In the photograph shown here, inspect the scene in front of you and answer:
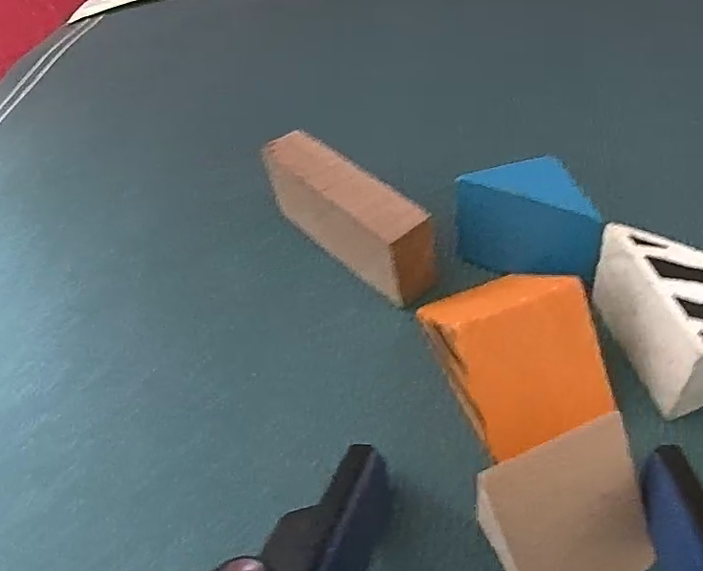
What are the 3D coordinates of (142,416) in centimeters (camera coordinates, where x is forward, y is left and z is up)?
(15.5, 5.9, -3.5)

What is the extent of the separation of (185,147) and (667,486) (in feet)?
0.703

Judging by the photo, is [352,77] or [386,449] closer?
[386,449]

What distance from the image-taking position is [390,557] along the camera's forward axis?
11.9cm

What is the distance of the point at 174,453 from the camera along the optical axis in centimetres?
14.5

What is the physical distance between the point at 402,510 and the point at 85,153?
21.8cm

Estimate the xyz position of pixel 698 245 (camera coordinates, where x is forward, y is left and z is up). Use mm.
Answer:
(158, -105, 13)

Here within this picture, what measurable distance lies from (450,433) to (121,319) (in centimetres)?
11.0

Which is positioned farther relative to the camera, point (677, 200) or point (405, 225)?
point (677, 200)

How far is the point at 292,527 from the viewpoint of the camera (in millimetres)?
93

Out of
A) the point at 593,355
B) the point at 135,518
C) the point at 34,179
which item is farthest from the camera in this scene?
the point at 34,179

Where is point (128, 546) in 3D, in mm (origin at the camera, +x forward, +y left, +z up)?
(130, 59, -62)

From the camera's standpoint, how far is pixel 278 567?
8.3 centimetres

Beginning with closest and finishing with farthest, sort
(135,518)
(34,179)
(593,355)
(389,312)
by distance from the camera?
(593,355), (135,518), (389,312), (34,179)

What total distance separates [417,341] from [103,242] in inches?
4.99

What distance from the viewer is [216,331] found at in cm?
16.9

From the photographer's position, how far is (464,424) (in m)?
0.136

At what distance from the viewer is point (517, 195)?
0.140 metres

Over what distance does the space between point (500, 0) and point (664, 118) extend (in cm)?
13.3

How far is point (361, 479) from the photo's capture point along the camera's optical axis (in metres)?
0.107

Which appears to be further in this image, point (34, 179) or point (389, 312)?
point (34, 179)

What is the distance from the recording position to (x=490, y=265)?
0.536 feet

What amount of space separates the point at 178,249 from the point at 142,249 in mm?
15
